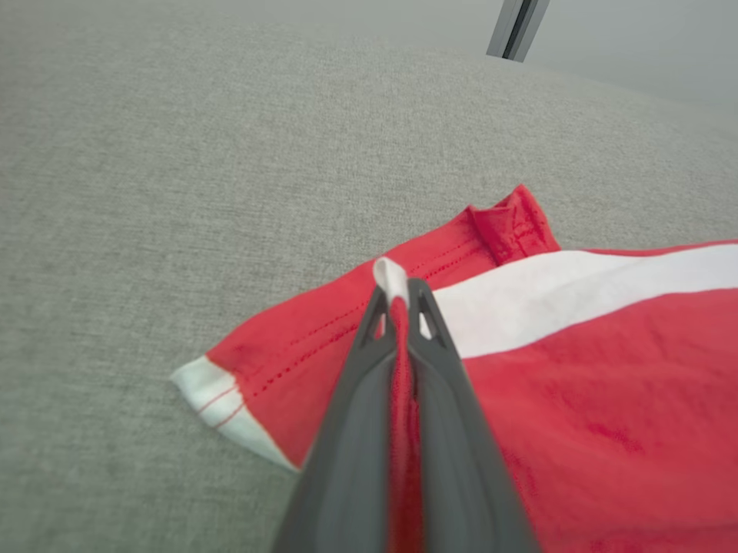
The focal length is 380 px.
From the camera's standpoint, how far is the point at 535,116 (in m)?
0.225

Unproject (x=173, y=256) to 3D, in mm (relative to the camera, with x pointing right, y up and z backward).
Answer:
(-67, 7, -138)

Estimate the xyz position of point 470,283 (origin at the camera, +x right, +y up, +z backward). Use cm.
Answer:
(3.7, -0.2, -13.4)

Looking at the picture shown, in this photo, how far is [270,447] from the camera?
0.342 ft

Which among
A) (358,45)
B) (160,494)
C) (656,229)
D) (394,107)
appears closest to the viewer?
(160,494)

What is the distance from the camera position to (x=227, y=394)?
10.7cm

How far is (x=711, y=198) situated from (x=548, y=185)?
0.109 metres

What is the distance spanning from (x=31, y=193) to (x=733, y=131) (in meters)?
0.435

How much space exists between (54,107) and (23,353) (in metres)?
0.129

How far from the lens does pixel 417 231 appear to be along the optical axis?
0.510 feet

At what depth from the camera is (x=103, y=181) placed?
15.6cm

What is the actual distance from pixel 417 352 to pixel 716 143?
0.311 meters

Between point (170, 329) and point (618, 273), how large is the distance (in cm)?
15.8

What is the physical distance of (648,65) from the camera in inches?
22.96

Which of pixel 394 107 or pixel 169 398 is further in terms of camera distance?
pixel 394 107

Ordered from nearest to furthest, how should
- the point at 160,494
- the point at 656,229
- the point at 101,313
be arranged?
1. the point at 160,494
2. the point at 101,313
3. the point at 656,229

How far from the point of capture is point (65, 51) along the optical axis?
21.5 centimetres

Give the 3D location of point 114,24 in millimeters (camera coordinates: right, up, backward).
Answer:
(-161, 160, -244)

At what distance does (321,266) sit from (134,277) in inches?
2.39

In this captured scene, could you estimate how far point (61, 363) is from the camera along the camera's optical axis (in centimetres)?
11.5

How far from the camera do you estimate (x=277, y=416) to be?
0.103 meters

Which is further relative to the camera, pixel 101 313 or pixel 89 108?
pixel 89 108

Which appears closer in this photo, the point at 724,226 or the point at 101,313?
the point at 101,313
